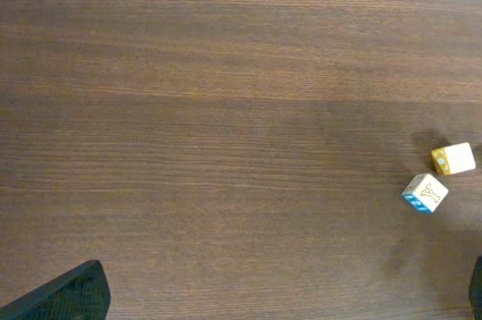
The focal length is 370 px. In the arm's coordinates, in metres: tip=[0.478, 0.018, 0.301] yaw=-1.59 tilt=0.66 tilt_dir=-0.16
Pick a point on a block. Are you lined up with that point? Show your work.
Block: pixel (425, 192)
Where the gripper would land if it went straight down: (259, 236)
Gap right in the image ≈ 0.174 m
Gap up in the image ≈ 0.047 m
Image right, in the arm's axes = (cos(yaw), sin(yaw)) = (cos(-1.59), sin(-1.59)) = (-0.019, -1.000)
Image up, in the arm's axes = (-sin(yaw), cos(yaw)) = (1.000, -0.019)
Move = gap right · image right + gap up · image up = 0.174 · (-0.019, -1.000) + 0.047 · (1.000, -0.019) = (0.044, -0.175) m
New position = tip + move = (0.478, 0.018) + (0.044, -0.175) = (0.522, -0.157) m
Length of the move = √(0.044² + (-0.175)²) = 0.180 m
Lined up (within 0.02 m)? 0.180 ≥ 0.02, so no
